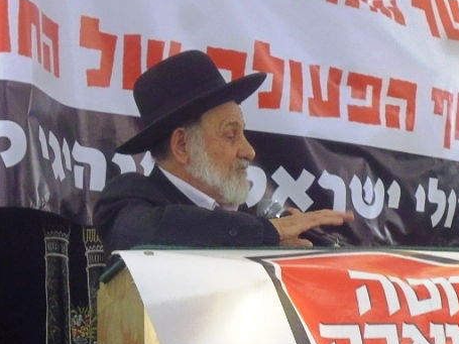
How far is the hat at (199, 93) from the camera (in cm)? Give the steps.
Endpoints: (115, 153), (264, 73)
Real span ~ 34.3 cm
Span in the image = sqrt((264 - 115)**2 + (153 - 73)**2) = 169 px
Focal length ~ 1370 px
Depth = focal length * real span / span in the image = 1370 * 34.3 / 169 = 278.1 cm
